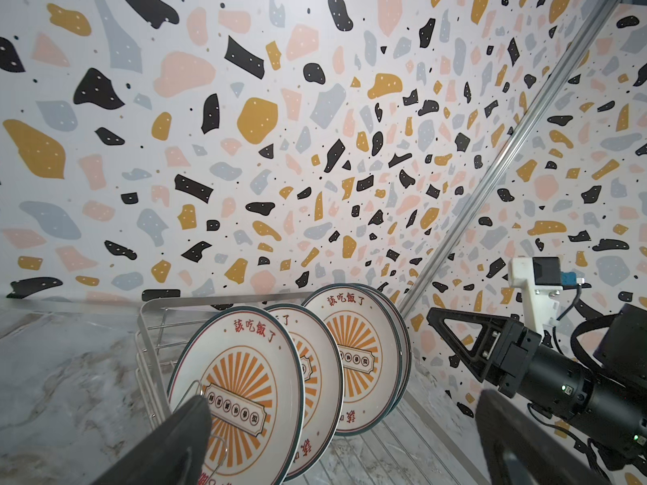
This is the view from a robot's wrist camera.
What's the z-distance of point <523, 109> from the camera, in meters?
About 0.691 meters from the camera.

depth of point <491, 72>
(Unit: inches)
23.2 inches from the camera.

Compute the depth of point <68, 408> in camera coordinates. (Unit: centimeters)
Roughly 30.1 centimeters.

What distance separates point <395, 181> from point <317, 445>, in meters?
My estimate is 0.501 meters.

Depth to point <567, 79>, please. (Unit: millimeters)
Approximately 665 millimeters.

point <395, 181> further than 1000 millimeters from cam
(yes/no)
No.

